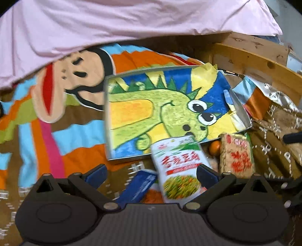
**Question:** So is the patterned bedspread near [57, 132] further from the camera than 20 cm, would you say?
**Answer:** yes

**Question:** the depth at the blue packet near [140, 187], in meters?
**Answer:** I'd say 0.241 m.

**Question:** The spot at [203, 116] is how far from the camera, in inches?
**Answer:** 13.7 in from the camera.

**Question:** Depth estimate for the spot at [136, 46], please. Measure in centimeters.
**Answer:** I'd say 47.8 cm.

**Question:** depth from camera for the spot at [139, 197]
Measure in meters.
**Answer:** Roughly 0.227 m from the viewpoint.

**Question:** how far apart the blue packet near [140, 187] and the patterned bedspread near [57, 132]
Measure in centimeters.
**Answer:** Roughly 24.4 cm.

